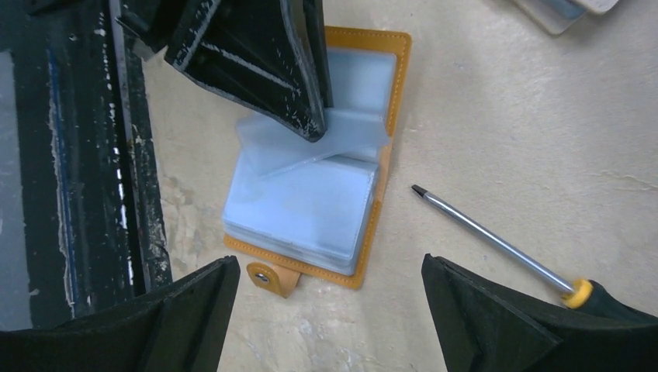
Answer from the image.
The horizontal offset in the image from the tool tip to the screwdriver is 5.0 inches right.
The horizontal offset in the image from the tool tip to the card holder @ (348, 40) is 0.4 inches right.
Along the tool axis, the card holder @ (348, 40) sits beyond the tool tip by 4.9 inches.
